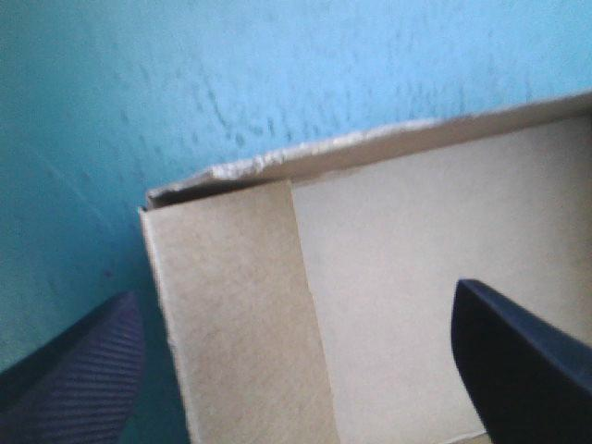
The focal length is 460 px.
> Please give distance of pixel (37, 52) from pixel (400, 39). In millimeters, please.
Roughly 191 mm
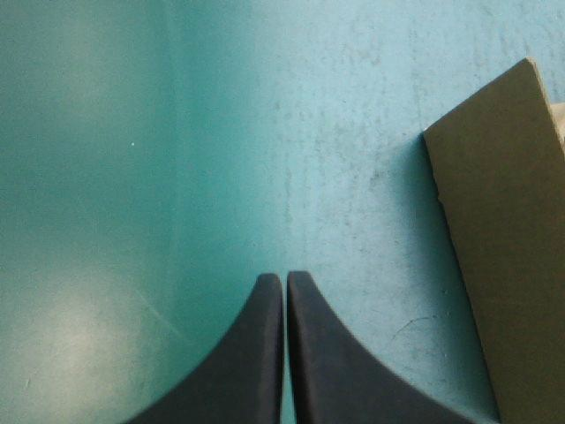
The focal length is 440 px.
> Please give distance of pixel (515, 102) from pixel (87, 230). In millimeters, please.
Roughly 233 mm
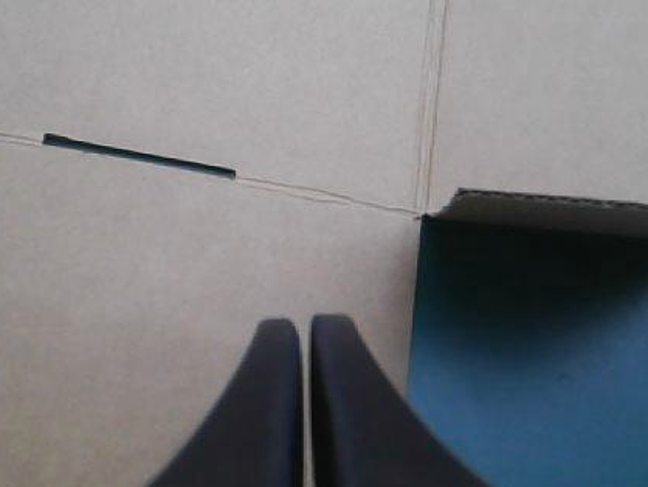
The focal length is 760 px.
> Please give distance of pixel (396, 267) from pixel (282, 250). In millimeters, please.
Roughly 50 mm
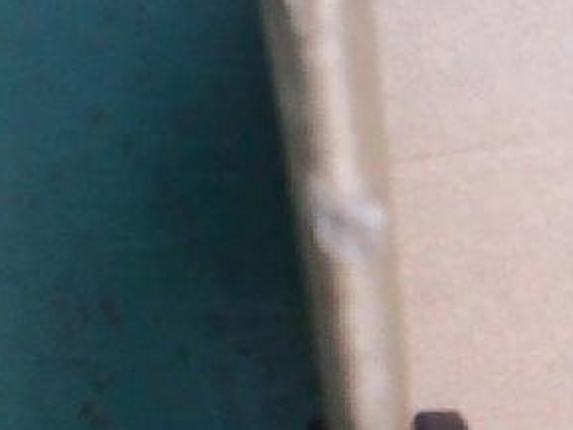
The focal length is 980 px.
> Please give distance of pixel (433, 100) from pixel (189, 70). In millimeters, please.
Roughly 38 mm
